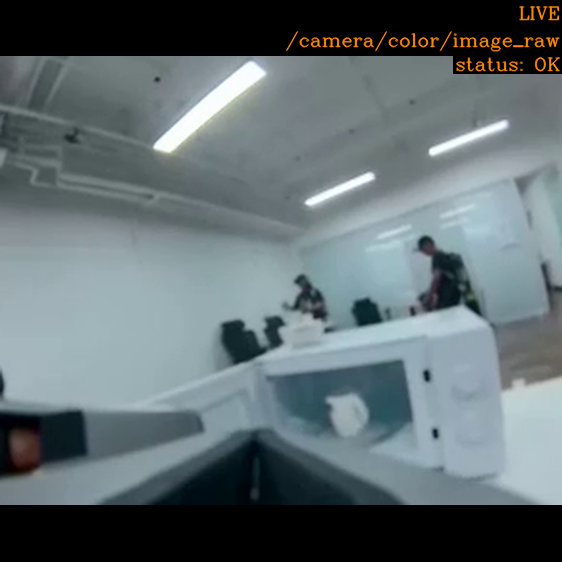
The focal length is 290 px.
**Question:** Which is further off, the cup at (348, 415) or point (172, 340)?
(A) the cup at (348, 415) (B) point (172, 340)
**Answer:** B

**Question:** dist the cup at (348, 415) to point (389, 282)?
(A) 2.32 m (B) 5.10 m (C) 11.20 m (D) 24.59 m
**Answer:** B

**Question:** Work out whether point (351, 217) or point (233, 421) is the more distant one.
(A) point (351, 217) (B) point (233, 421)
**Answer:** A

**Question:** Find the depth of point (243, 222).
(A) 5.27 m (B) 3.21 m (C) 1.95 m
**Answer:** A

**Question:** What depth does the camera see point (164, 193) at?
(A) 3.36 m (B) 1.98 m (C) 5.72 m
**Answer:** A

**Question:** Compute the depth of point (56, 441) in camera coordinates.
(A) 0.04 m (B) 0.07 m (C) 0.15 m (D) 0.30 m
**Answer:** B

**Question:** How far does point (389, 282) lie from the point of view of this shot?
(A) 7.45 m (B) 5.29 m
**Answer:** B

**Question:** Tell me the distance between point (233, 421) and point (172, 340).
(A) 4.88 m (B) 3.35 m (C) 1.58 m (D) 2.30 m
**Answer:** B

